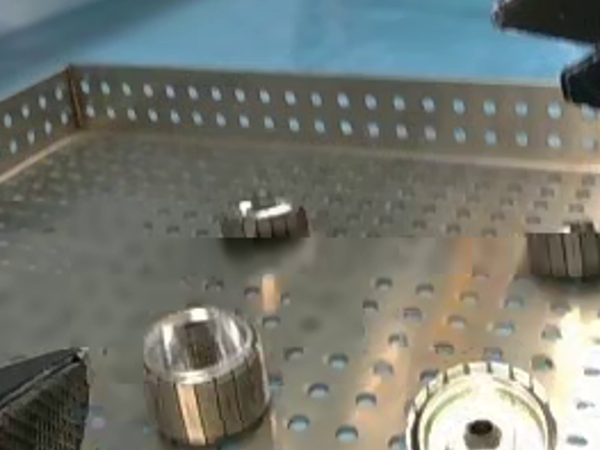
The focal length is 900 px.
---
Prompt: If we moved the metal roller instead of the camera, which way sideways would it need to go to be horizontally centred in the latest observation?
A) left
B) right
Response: B) right

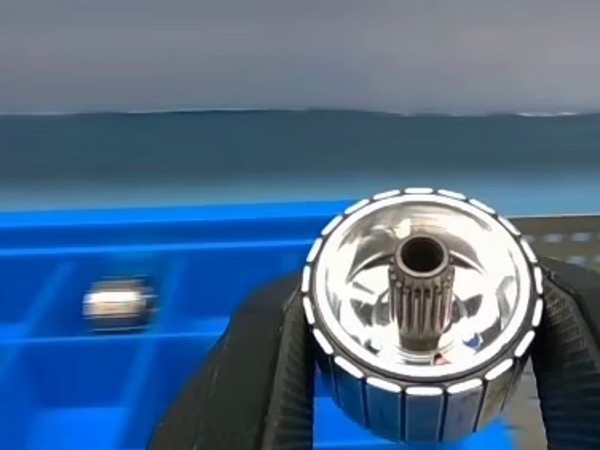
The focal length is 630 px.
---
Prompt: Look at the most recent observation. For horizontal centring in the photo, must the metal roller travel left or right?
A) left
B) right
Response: A) left

